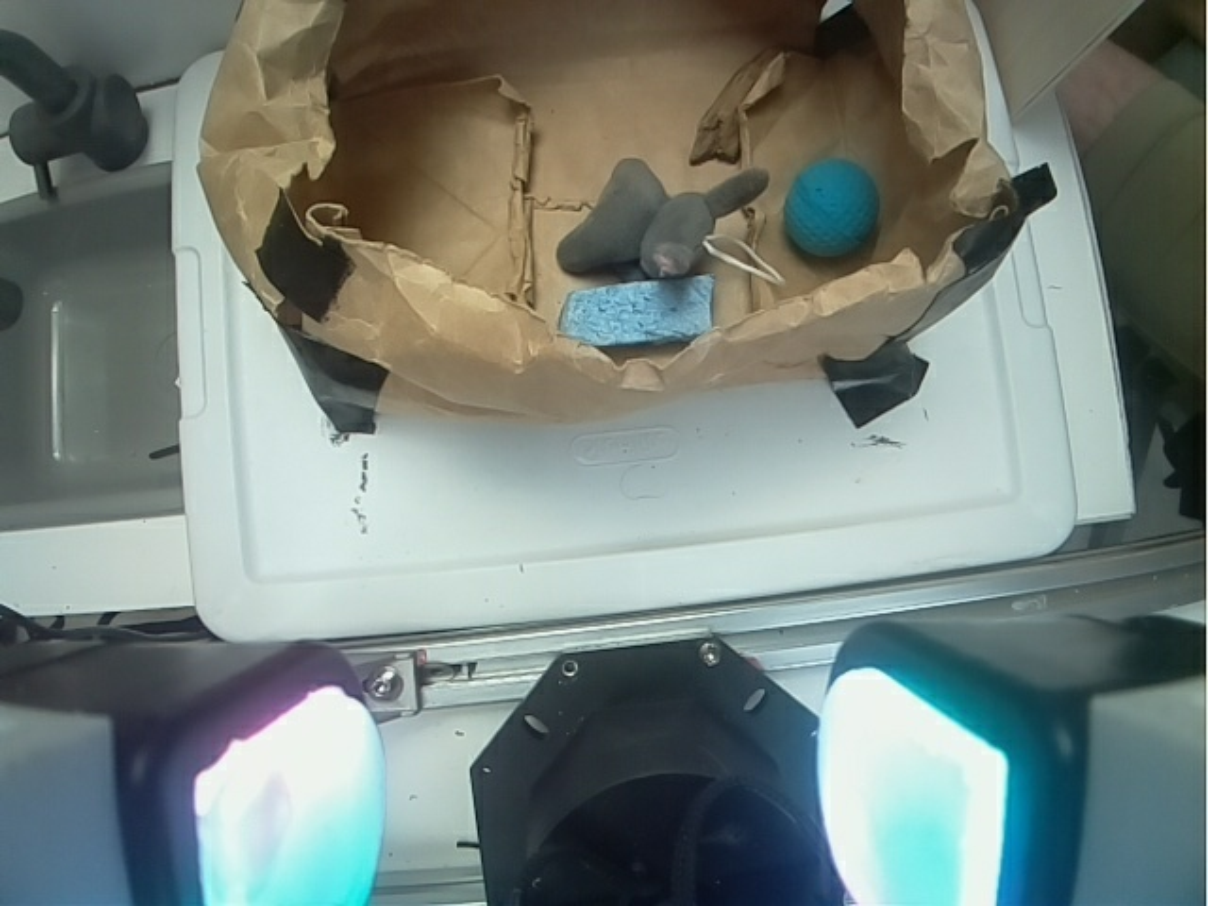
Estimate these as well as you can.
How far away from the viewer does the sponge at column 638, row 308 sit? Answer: Approx. 26.9 centimeters
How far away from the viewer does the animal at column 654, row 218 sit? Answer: Approx. 26.0 centimeters
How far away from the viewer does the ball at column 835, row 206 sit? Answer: Approx. 25.8 centimeters
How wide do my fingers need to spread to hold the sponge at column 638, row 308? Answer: Approx. 2.9 centimeters
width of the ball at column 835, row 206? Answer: Approx. 3.9 centimeters
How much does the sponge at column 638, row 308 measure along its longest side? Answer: Approx. 6.7 centimeters
